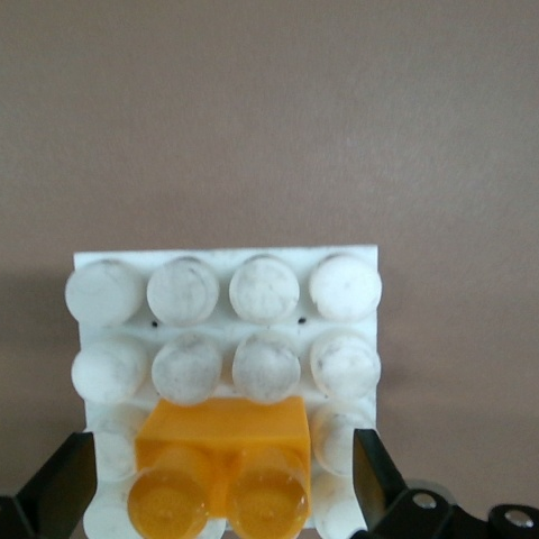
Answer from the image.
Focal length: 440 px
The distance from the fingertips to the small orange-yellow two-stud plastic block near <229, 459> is 0.02 meters.
